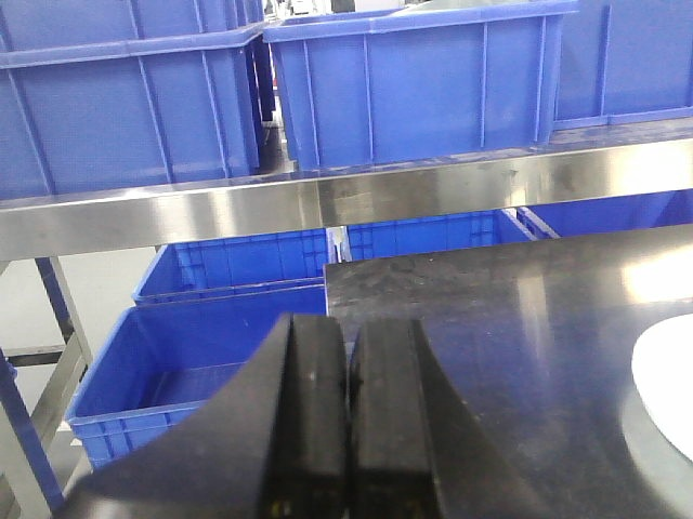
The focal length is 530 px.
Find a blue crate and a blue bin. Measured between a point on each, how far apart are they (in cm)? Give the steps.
Blue crate: at (167, 356), depth ≈ 117.6 cm
Blue bin: at (381, 87), depth ≈ 62.1 cm
Offset in the image plane ≈ 60.7 cm
Depth offset = 117.6 − 62.1 = 55.5 cm
Straight-line distance = √(offset in the image plane² + depth offset²) = √(60.7² + 55.5²) = 82.2 cm
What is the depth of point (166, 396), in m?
1.128
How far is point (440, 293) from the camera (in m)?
0.542
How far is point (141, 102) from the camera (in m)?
0.603
